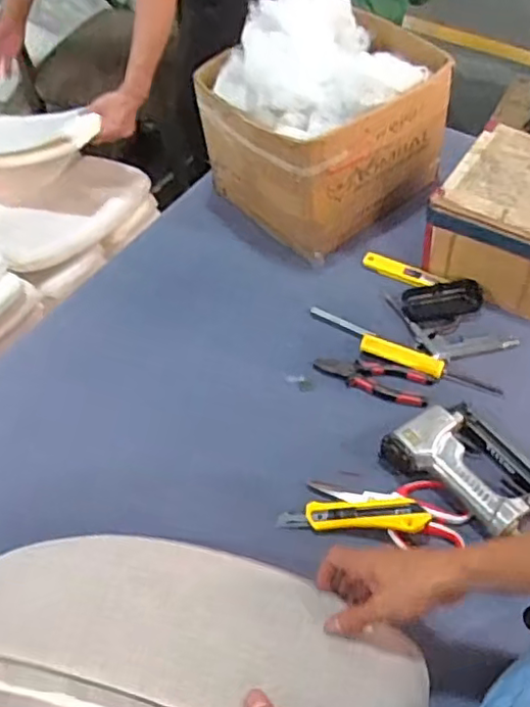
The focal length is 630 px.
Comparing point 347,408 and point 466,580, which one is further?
point 347,408

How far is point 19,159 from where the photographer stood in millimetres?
1673

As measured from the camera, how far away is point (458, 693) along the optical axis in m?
0.58

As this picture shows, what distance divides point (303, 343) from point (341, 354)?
58mm

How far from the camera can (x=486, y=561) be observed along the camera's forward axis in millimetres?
484

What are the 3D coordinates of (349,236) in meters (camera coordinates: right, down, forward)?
(0.138, -0.178, 1.005)

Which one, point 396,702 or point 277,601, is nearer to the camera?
point 396,702

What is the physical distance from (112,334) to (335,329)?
29.8cm

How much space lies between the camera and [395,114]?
886 mm

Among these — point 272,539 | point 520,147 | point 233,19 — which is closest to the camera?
point 272,539

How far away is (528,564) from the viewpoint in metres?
0.46

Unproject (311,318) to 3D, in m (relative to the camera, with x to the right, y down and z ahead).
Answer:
(0.070, -0.045, 0.898)

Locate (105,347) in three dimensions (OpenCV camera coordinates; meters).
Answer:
(-0.203, -0.001, 0.874)

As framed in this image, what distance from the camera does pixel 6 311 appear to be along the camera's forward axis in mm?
1514

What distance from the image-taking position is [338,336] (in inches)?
34.45

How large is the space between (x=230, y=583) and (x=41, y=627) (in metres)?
0.16

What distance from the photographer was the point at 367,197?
37.94 inches

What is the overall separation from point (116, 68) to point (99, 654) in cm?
216.4

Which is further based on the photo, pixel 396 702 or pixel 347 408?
pixel 347 408

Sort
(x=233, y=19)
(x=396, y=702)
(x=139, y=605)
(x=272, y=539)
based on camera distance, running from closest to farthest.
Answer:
(x=396, y=702) → (x=139, y=605) → (x=272, y=539) → (x=233, y=19)

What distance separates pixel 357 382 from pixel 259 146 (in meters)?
0.34

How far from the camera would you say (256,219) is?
1028 millimetres

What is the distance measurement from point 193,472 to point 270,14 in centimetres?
63.1
